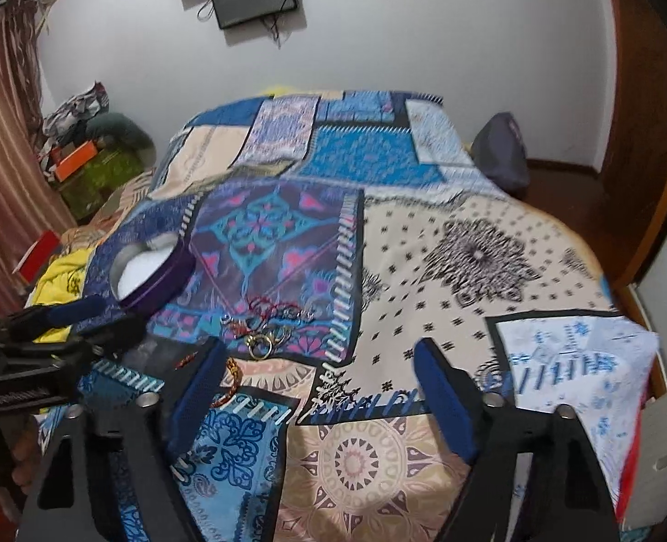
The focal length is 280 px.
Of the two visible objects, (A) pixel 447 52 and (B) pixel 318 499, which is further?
(A) pixel 447 52

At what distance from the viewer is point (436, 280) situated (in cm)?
19.0

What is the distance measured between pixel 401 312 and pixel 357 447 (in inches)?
3.69

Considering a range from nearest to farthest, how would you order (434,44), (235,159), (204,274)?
(204,274) → (235,159) → (434,44)

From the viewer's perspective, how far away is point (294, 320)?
230 mm

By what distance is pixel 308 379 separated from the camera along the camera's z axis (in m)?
0.19

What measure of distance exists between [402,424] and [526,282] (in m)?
0.14

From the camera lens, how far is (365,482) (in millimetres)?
113

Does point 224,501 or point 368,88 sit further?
point 368,88

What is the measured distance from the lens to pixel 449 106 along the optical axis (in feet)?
4.02

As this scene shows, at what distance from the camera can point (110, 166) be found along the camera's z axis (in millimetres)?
1196

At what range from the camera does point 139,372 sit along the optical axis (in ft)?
0.63

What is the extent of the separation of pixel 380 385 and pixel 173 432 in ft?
0.38

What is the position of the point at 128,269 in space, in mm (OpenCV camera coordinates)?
(-229, -2, 257)

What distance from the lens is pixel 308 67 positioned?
3.724ft

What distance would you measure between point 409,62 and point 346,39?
328 millimetres

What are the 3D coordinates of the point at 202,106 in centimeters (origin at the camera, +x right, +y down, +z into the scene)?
(-72.6, -92.8, 127.5)
